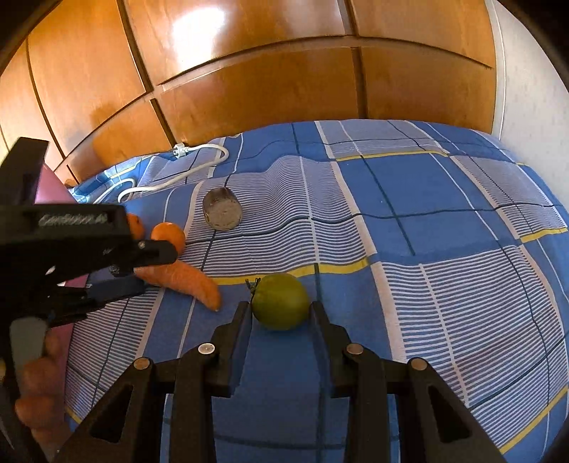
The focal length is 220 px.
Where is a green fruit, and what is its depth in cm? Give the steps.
Location: (280, 301)
Opposite edges: (273, 273), (287, 330)
Apparent span = sqrt((287 - 273)^2 + (330 - 273)^2) = 59 px
Real span: about 3.2 cm
Distance from the camera = focal length * real span / apparent span = 220 * 3.2 / 59 = 11.9 cm
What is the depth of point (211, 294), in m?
0.139
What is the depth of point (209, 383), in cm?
6.2
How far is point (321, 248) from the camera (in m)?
0.154
